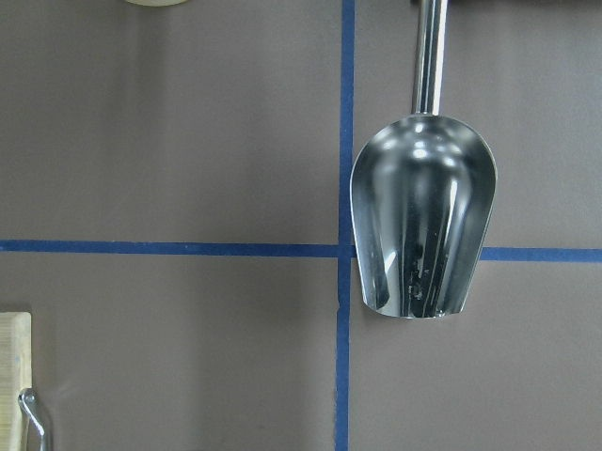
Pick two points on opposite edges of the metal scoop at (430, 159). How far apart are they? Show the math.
Real size ≈ 9.0 cm
Edge pixels: (356, 159), (493, 159)
Apparent size = 493 - 356 = 137 px
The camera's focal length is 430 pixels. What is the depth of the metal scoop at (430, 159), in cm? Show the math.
Distance from the camera = focal length * real size / apparent size = 430 * 9.0 / 137 = 28.2 cm
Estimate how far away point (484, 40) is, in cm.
33.6
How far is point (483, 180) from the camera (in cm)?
29.4
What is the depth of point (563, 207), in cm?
32.7
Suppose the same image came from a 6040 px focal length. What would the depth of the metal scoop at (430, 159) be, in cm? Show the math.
Distance from the camera = focal length * real size / apparent size = 6040 * 9.0 / 137 = 396.8 cm
